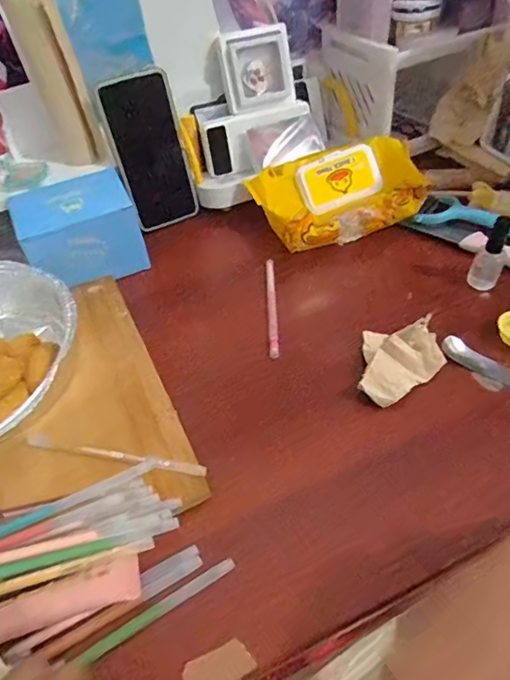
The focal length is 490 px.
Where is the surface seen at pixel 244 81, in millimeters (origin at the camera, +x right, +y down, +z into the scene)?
(-13, -322, 604)

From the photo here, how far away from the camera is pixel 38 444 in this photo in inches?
15.58

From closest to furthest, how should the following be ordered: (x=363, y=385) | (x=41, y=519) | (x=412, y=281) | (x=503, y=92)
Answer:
(x=41, y=519)
(x=363, y=385)
(x=412, y=281)
(x=503, y=92)

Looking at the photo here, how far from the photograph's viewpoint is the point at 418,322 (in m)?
0.448

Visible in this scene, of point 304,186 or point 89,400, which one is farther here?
point 304,186

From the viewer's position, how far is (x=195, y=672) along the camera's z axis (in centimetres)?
30.6

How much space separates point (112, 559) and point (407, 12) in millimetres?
663

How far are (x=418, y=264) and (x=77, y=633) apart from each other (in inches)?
18.32

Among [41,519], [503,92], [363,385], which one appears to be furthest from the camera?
[503,92]

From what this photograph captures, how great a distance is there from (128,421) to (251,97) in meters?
0.438

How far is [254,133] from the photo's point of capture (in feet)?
2.038

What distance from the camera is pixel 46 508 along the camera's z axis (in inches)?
14.09

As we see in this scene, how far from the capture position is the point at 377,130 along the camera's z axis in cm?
62.3

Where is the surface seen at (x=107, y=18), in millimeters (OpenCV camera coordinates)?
(-162, -353, 534)

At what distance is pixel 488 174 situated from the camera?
24.51 inches

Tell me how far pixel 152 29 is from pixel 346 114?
264 mm

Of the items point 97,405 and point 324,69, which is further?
point 324,69

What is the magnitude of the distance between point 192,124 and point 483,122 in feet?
1.230

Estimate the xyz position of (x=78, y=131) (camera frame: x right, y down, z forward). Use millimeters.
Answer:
(-196, -232, 539)

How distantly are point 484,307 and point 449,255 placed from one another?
0.235 ft

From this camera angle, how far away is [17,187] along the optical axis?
53.9 centimetres

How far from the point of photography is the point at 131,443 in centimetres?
40.0
